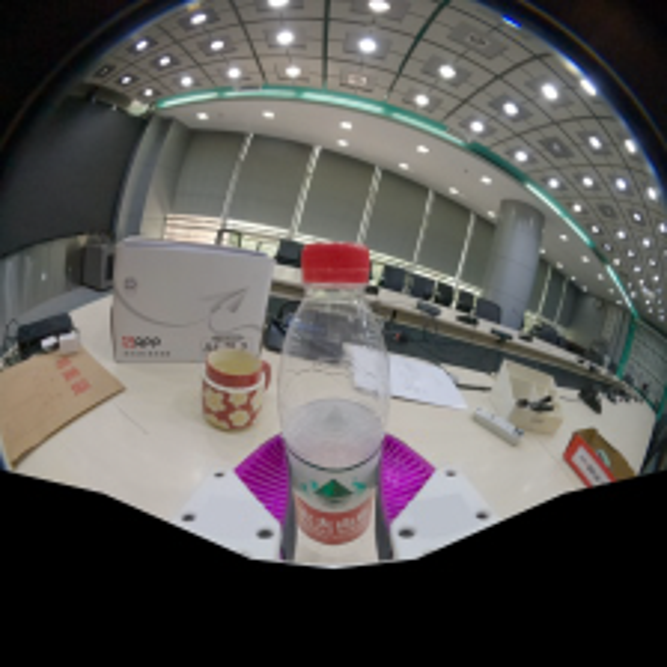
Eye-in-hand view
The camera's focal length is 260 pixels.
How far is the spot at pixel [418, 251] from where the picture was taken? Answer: ~5.44 m
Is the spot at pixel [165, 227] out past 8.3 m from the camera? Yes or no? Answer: no
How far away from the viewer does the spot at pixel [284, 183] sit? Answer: ~4.36 m
